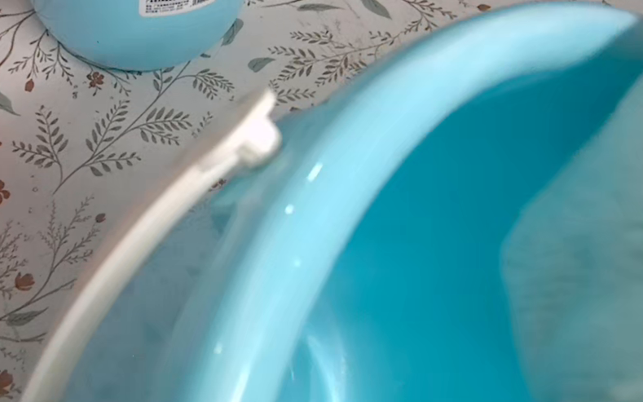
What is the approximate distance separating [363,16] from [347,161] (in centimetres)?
41.9

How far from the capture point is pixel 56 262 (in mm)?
303

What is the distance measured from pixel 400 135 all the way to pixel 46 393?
0.076m

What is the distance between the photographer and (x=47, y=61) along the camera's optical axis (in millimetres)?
362

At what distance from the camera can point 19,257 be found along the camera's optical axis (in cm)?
29.7

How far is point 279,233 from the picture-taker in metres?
0.073

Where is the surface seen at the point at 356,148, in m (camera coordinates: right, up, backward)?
(0.004, 0.007, -0.081)

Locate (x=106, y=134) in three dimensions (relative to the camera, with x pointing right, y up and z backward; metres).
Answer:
(-0.147, 0.042, -0.351)

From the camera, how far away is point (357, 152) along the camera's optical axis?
0.081m

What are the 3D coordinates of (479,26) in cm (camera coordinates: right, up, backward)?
(2.4, 2.7, -9.8)

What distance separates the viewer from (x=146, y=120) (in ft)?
1.198

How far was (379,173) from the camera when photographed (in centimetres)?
8.4

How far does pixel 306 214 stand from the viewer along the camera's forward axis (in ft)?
0.246

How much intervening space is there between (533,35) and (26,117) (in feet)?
1.086

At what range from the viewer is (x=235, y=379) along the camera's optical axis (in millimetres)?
67

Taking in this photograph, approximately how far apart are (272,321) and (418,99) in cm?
4.0

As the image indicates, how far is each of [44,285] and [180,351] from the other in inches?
10.48
